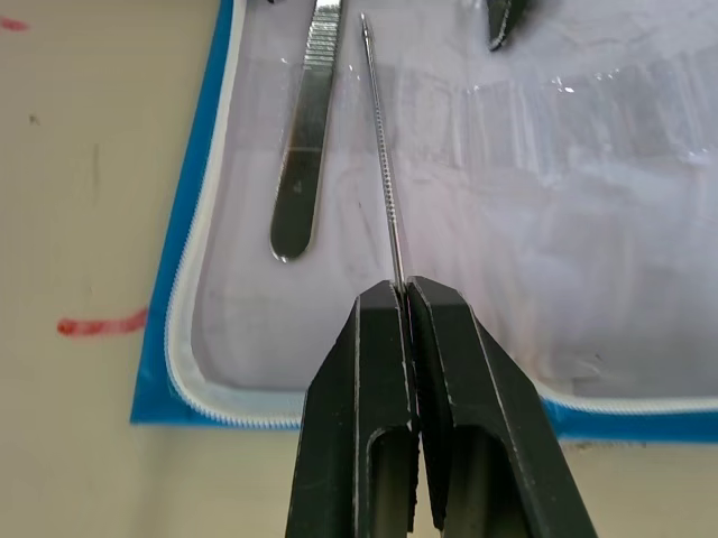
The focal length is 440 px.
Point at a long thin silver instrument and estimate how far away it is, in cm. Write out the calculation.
Pixel: (295, 206)
Edges: (292, 127), (324, 132)
Size in pixels = sqrt((324 - 292)**2 + (132 - 127)**2) = 32 px
Real size ~ 1.0 cm
Depth = focal length * real size / size in pixels = 440 * 1.0 / 32 = 13.8 cm
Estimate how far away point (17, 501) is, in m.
0.106
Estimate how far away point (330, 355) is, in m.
0.071
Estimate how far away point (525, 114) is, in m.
0.147
